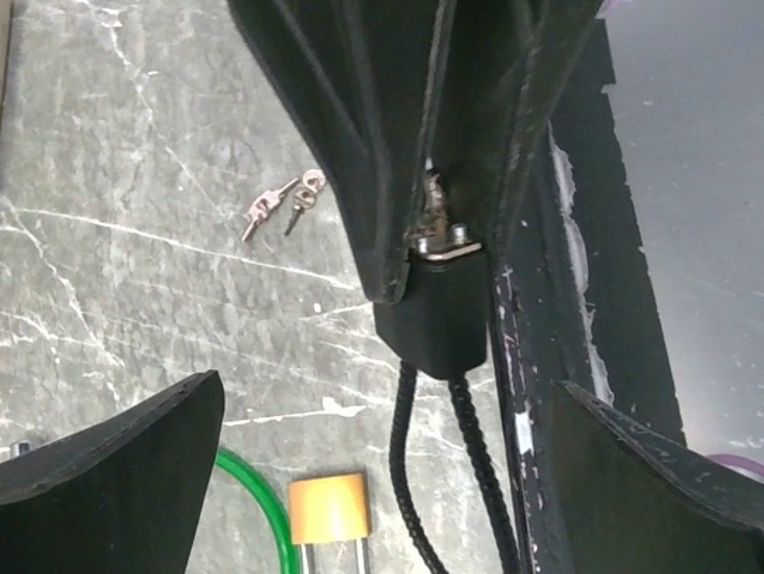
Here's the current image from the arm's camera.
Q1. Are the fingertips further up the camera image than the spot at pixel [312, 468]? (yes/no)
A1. yes

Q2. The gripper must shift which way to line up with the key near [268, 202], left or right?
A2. left

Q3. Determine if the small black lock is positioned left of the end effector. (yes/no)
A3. no

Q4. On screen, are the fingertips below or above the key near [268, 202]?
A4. below

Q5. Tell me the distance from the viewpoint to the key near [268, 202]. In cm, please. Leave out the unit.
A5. 52.0

